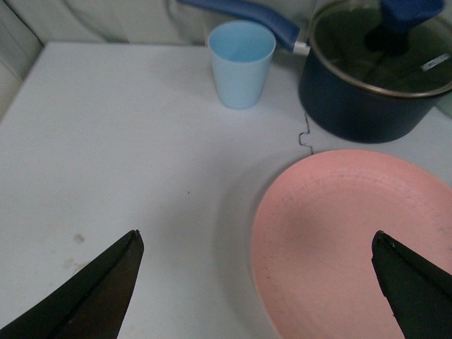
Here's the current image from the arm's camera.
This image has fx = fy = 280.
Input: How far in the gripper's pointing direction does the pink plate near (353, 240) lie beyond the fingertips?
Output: 14 centimeters in the pointing direction.
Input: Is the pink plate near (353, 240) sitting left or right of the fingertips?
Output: Right, that's it.
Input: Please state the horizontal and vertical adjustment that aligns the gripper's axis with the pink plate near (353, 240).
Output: Shift 12 centimeters to the right and 13 centimeters down.
